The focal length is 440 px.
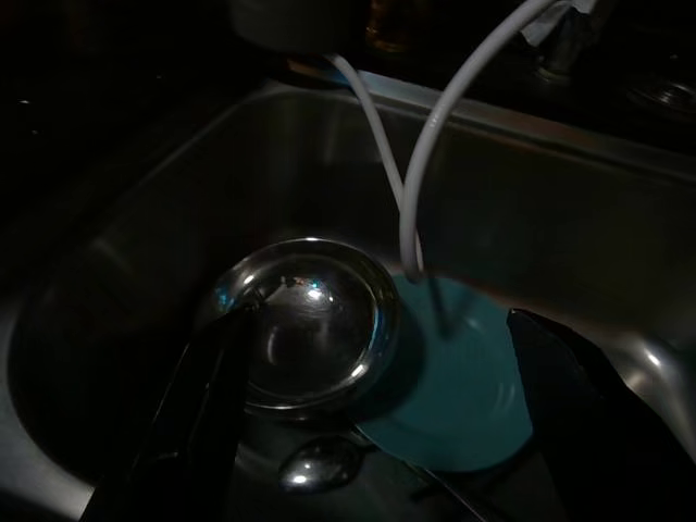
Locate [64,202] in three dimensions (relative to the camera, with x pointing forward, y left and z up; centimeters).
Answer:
(24.1, 15.7, 2.9)

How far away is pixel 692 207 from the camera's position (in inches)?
15.10

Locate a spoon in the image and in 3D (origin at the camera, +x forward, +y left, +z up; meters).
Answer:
[321, 464], at (0.374, 0.023, -0.180)

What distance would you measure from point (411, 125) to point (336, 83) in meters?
0.08

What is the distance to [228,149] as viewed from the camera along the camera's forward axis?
37.6 cm

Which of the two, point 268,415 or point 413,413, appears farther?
point 413,413

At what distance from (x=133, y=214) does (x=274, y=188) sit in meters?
0.18

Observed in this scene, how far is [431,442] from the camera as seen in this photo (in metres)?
0.40

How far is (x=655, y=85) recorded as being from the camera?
0.42 m

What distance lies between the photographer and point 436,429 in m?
0.41

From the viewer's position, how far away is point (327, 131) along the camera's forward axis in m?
0.43

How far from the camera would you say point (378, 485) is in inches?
14.56

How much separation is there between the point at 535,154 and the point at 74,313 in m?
0.38

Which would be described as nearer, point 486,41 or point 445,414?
point 486,41

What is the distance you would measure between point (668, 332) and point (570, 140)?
225mm

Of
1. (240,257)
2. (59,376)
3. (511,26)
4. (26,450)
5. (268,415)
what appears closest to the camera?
(26,450)

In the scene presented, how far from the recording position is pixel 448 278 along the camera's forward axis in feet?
1.71

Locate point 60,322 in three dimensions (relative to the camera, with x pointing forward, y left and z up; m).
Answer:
(0.229, 0.151, -0.036)
